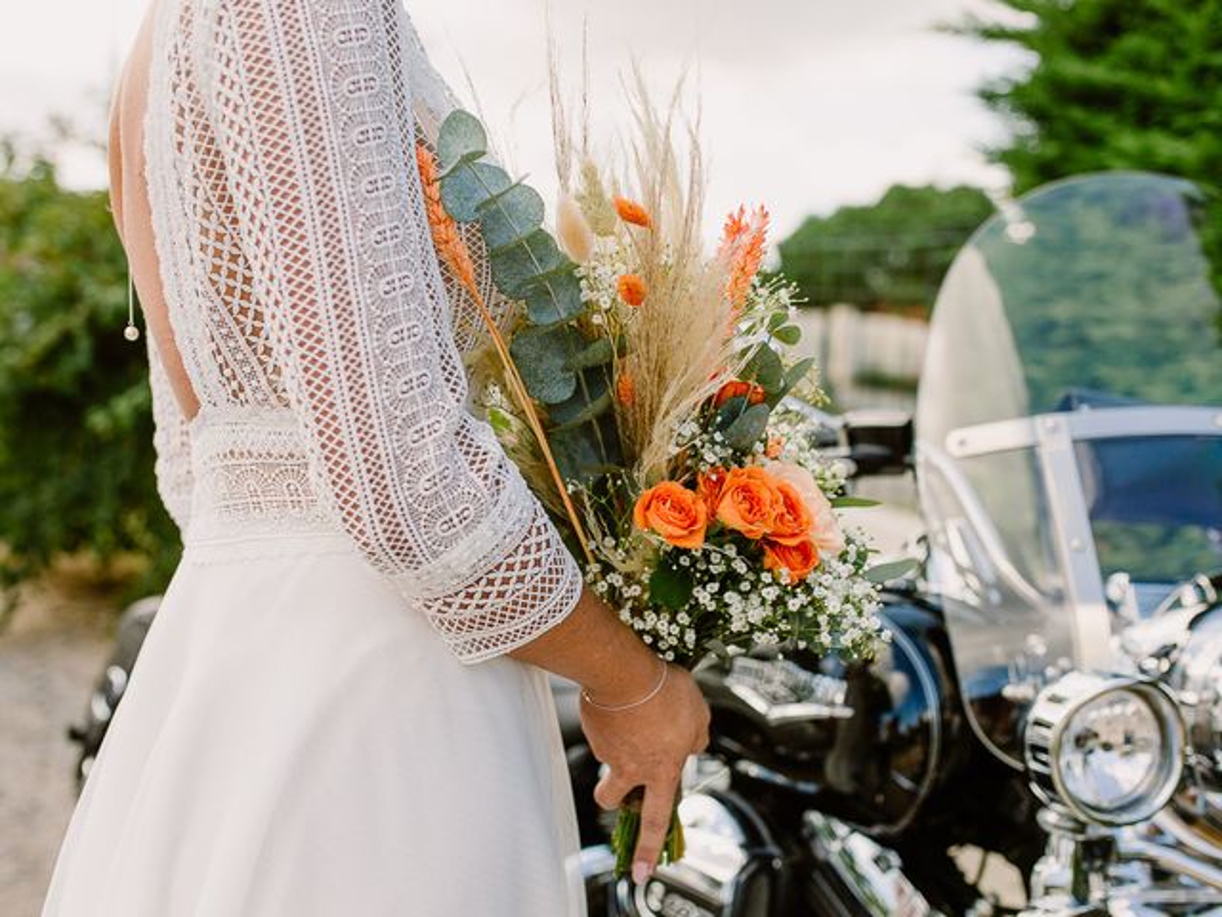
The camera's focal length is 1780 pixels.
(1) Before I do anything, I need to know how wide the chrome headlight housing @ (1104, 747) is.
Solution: 0.4 feet
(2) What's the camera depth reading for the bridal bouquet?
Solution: 4.3 feet
